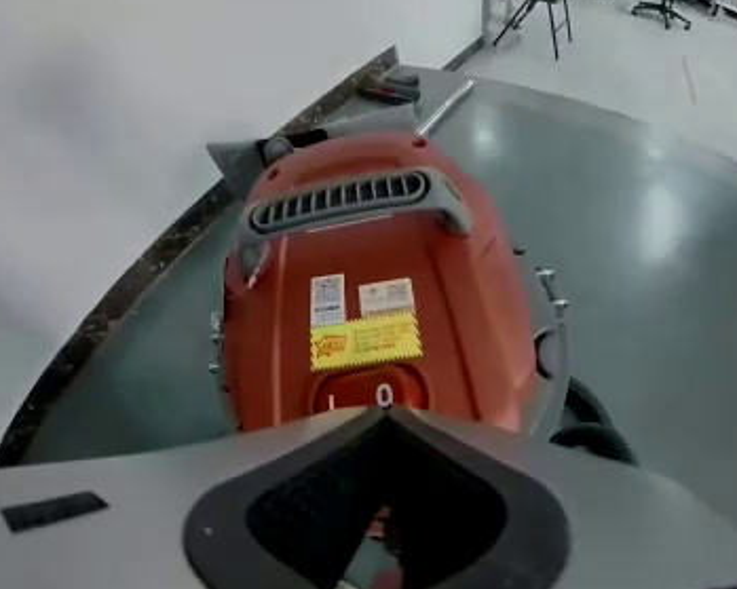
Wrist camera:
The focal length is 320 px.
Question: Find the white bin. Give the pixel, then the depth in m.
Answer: I can't spot any white bin.

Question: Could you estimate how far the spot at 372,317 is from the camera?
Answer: 0.176 m from the camera.

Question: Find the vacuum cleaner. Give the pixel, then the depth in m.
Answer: 376,277, 0.184 m

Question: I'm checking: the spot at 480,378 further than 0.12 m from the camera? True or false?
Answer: True.

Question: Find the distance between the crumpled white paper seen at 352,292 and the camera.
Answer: There isn't a crumpled white paper in this view.

